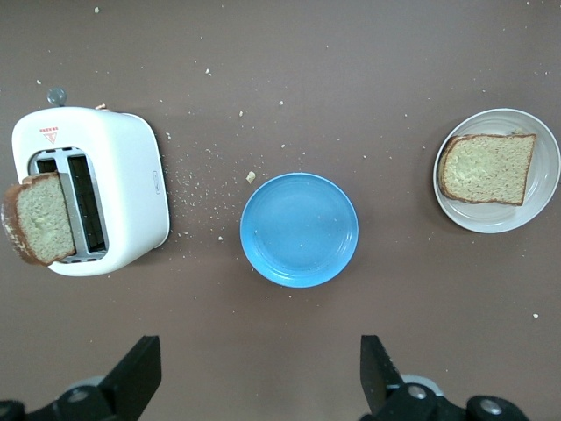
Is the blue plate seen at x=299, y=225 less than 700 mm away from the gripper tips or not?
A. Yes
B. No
A. Yes
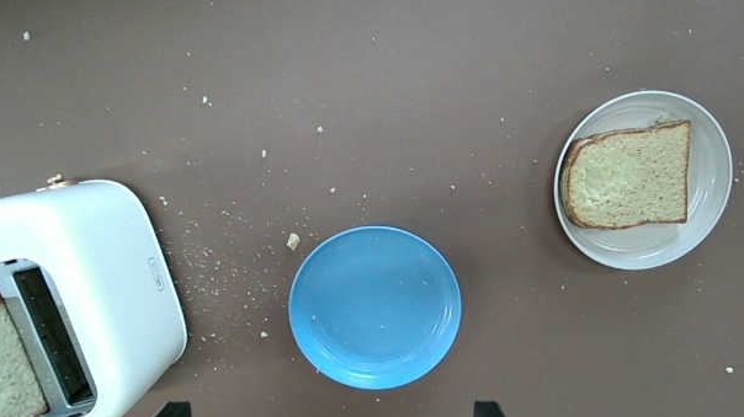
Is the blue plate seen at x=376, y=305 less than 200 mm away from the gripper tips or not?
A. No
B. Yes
A. No
